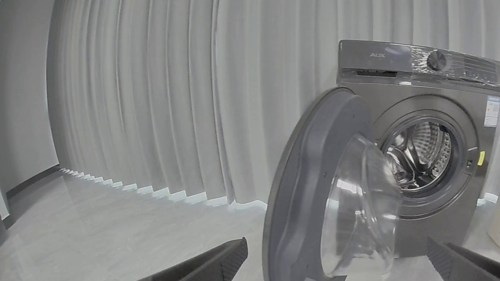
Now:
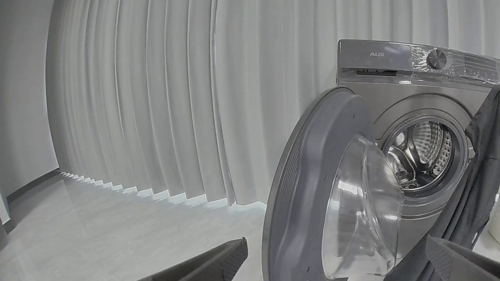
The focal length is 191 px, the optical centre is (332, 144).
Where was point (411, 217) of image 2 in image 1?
[409, 217]
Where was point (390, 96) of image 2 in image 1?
[390, 96]
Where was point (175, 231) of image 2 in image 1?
[175, 228]
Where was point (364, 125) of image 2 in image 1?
[364, 126]
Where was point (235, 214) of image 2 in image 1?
[235, 212]
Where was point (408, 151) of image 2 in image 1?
[407, 151]
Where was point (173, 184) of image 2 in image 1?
[173, 182]
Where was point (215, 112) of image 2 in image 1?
[216, 111]
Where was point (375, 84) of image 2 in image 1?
[375, 85]
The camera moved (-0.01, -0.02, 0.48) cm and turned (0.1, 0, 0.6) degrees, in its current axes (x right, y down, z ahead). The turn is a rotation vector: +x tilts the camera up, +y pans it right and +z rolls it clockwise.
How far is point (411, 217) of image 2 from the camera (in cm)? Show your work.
Same point in image 1: (409, 217)
Lens distortion: too large to triangulate
Depth ≈ 68.1 cm
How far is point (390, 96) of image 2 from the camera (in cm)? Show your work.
Same point in image 1: (390, 96)
Lens distortion: small
Without the rotation = (390, 96) rotated by (-0.1, 0, -0.6) degrees = (389, 96)
Disparity in x = 389 - 390 = -1 px, too small to triangulate
Depth ≈ 55.7 cm
